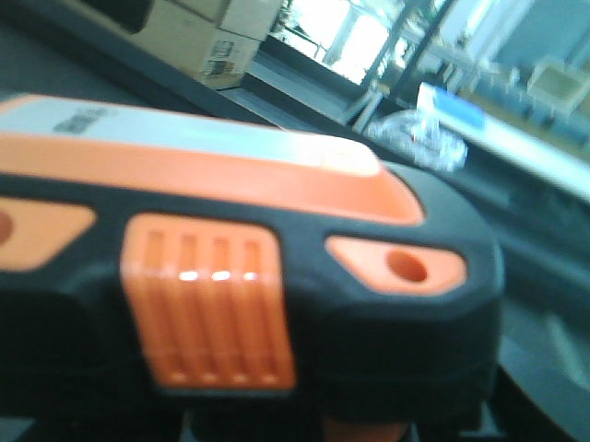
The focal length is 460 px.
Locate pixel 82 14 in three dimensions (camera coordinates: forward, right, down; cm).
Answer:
(77.5, -35.4, -32.5)

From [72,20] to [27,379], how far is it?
853 mm

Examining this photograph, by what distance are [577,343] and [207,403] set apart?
79.4cm

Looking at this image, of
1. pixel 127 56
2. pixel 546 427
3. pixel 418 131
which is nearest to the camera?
pixel 546 427

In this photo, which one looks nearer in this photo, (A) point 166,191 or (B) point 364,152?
(A) point 166,191

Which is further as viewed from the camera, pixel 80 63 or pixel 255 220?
pixel 80 63

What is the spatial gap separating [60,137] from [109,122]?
11 millimetres

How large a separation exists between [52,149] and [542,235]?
102.5cm

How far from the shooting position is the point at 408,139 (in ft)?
4.636

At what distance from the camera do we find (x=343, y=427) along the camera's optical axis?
0.220 feet

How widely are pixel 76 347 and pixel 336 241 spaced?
35 millimetres

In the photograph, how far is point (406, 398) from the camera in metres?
0.060

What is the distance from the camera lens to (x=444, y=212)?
0.072m

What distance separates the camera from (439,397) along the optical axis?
6.1cm

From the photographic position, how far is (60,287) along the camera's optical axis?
0.052 metres

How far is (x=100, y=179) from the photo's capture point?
0.065 m

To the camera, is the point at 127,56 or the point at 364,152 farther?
the point at 127,56

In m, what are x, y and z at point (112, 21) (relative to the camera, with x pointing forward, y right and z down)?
(0.770, -0.301, -0.311)

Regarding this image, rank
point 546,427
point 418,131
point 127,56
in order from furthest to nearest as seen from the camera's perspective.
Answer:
point 418,131, point 127,56, point 546,427

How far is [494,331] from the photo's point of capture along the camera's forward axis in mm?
60

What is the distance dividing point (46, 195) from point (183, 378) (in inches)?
1.21

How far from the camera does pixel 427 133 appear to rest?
4.704ft

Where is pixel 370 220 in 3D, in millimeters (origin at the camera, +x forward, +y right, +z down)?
(67, 11, 2)
